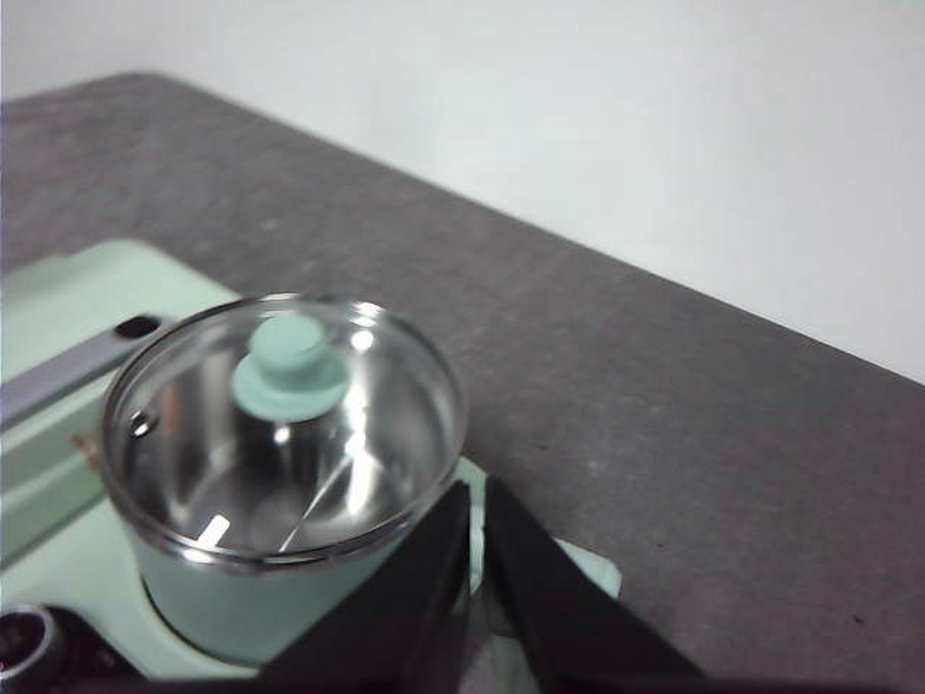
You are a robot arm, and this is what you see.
### Along the gripper's pointing direction, would the lid at <285, 420> lie beyond a 0.1 metres advance?
Yes

### Is the tool tip left of the lid at <285, 420>?
No

